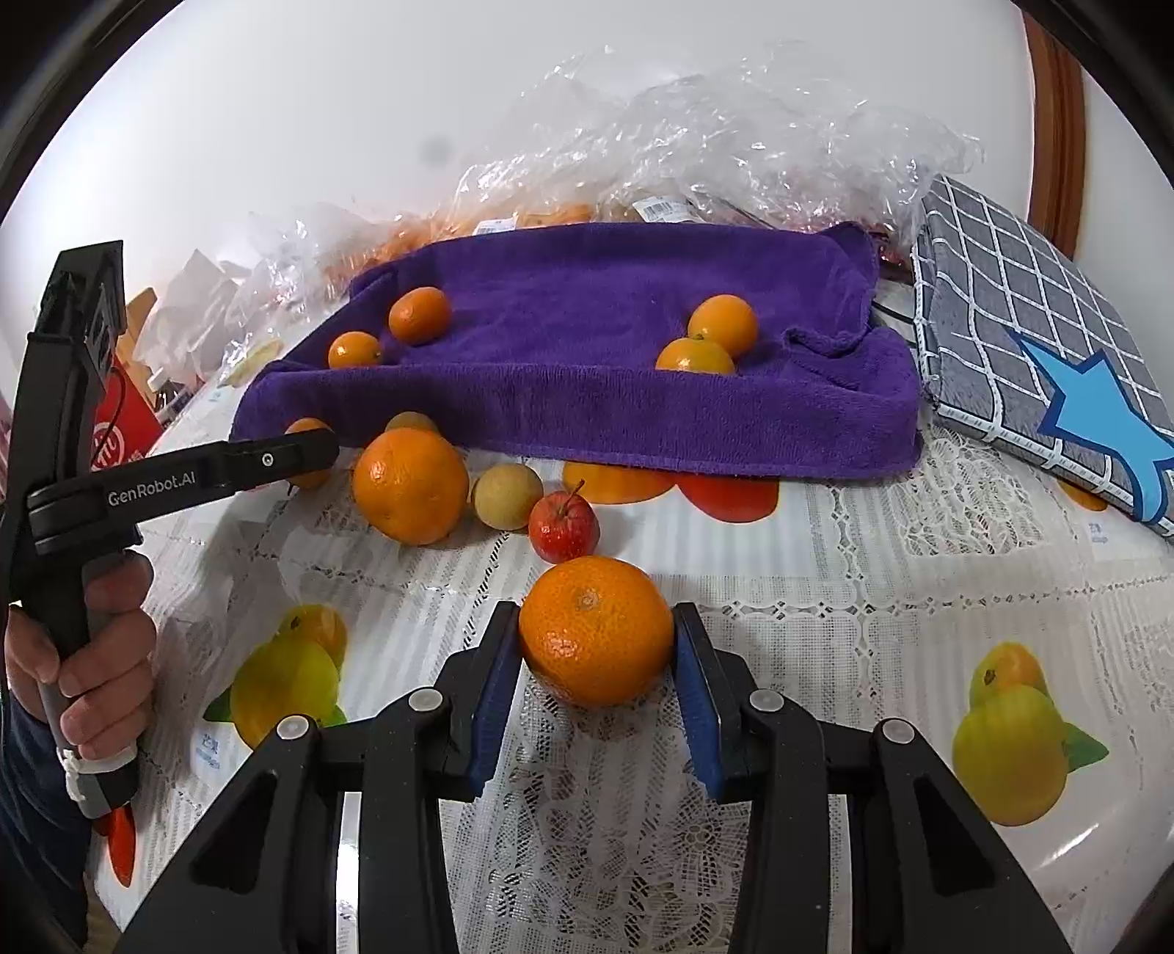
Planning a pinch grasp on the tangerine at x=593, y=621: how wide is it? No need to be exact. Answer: ~4 centimeters
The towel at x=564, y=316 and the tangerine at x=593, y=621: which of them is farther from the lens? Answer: the towel
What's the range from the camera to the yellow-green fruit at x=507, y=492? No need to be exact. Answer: ~15 centimeters
